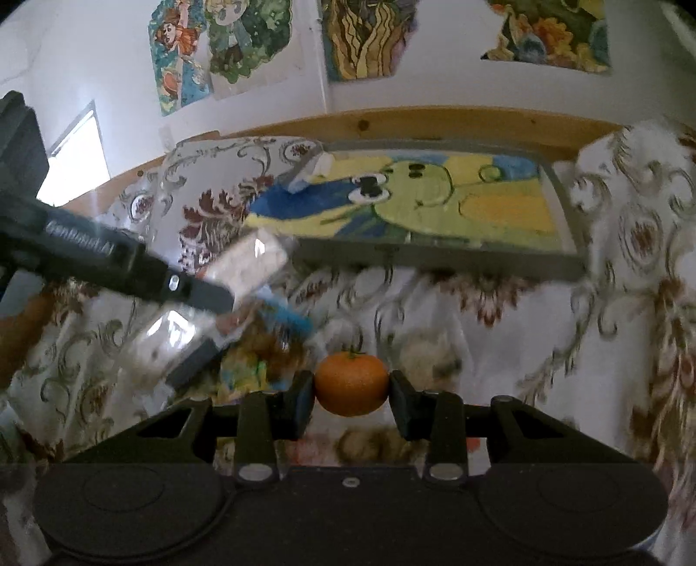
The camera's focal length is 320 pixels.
Input: Guess how far the tangerine seen at (351, 383) is from the lens. Report lengths in inches. Return JSON.
Output: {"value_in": 5.3}
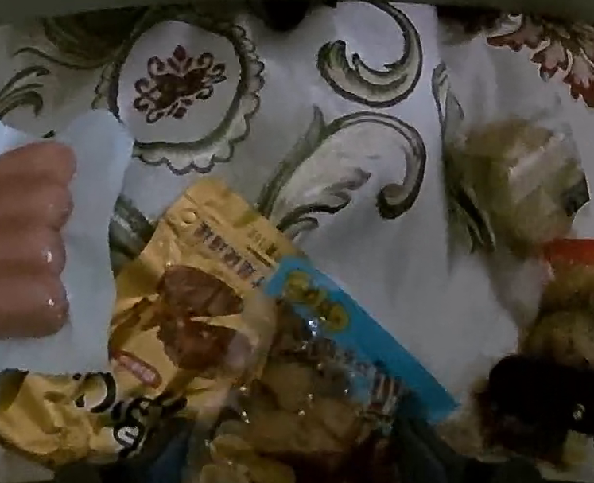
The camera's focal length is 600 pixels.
Input: Guess how far the gold bag seen at (165, 314) is from the lens. Report lengths in inches. Return JSON.
Output: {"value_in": 6.7}
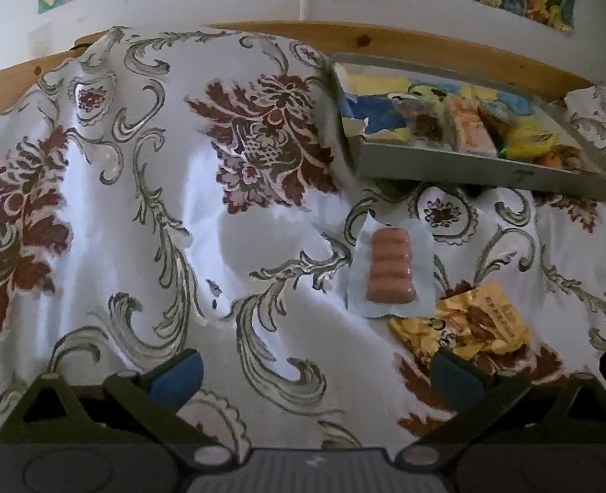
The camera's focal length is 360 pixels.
Input: Guess how far the point at (79, 251) is from the lens. Report lengths in inches. Return JSON.
Output: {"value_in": 7.7}
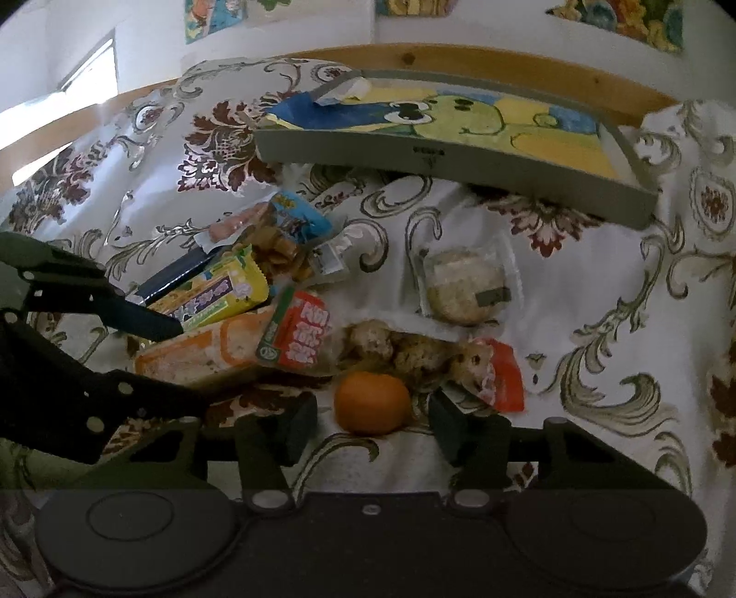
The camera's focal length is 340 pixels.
Input: Guess how far the cloth seen at (575, 285) is from the lens. Report lengths in inches. Return JSON.
Output: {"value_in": 8.1}
